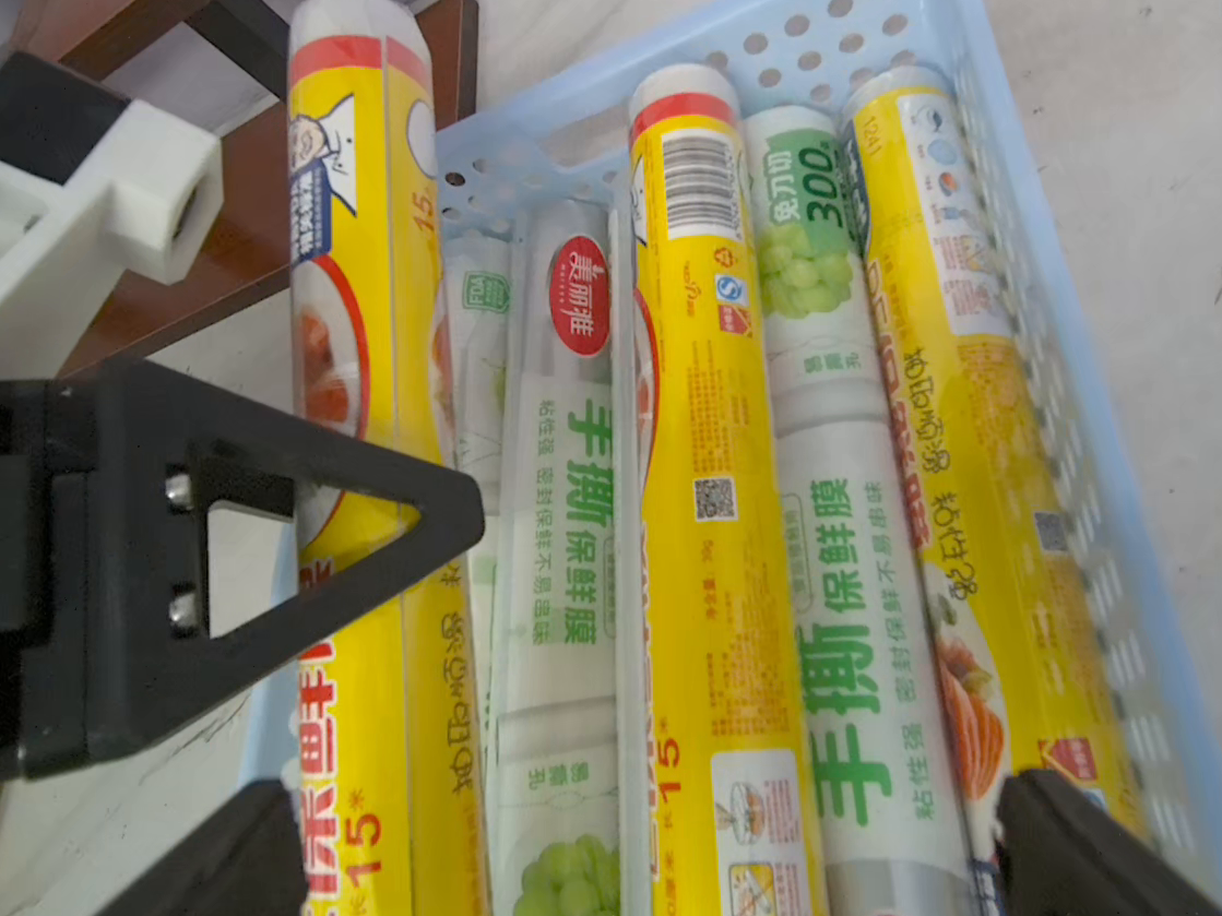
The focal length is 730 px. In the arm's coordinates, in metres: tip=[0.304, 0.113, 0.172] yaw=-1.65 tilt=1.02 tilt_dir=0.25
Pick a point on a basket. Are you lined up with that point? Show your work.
Basket: at (877, 3)
Going straight down, the gripper lands at: (855, 809)
Gap right in the picture ≈ 0.041 m
Gap up in the picture ≈ 0.223 m
Picture right, in the arm's axes = (cos(yaw), sin(yaw)) = (cos(-1.65), sin(-1.65)) = (-0.079, -0.997)
Picture up, in the arm's axes = (-sin(yaw), cos(yaw)) = (0.997, -0.079)
Move = gap right × picture right + gap up × picture up = 0.041 × (-0.079, -0.997) + 0.223 × (0.997, -0.079) = (0.219, -0.058) m
Target = tip + move = (0.304, 0.113) + (0.219, -0.058) = (0.523, 0.055) m
Distance to move = √(0.219² + (-0.058)²) = 0.227 m
Lined up (within 0.02 m)? 0.227 ≥ 0.02, so no
